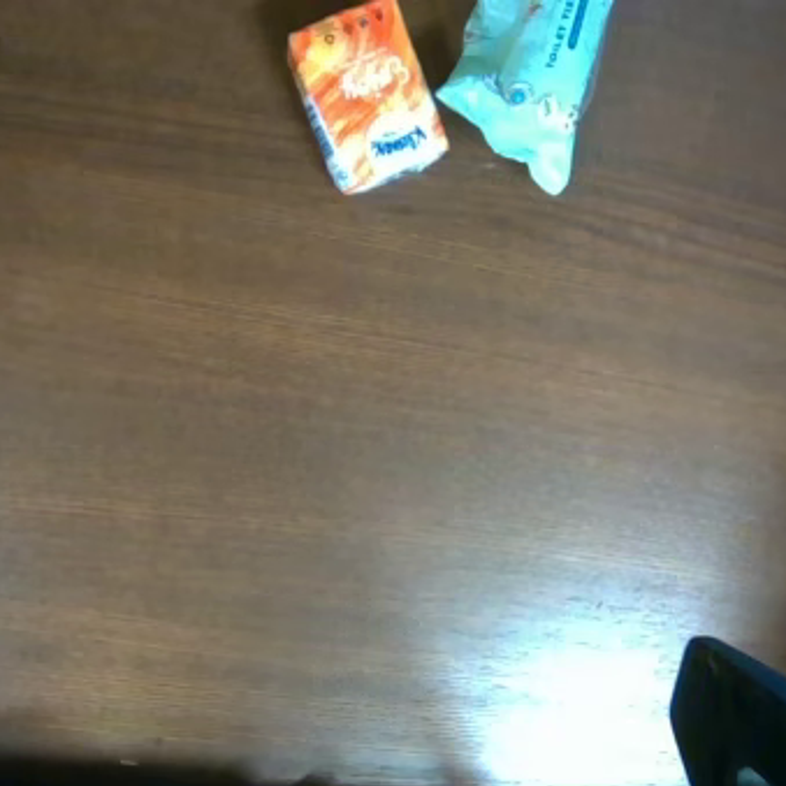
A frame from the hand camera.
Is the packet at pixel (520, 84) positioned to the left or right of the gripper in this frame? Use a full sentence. With the gripper as reference, the packet at pixel (520, 84) sits to the right.
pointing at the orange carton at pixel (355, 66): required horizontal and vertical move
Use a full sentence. Depth aside, aligning with the orange carton at pixel (355, 66) needs a move of 2.2 centimetres right and 6.6 centimetres up.
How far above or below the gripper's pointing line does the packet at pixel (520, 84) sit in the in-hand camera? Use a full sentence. According to the wrist camera, the packet at pixel (520, 84) sits relative to the claw's center line at 5.9 centimetres up.
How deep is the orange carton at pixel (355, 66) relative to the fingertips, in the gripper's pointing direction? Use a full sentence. The forward distance from the fingertips along the gripper's pointing direction to the orange carton at pixel (355, 66) is 30.6 centimetres.
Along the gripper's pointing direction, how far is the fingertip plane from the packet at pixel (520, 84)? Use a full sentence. Only counting the approach direction, the packet at pixel (520, 84) is forward of the fingertip plane by 29.9 centimetres.
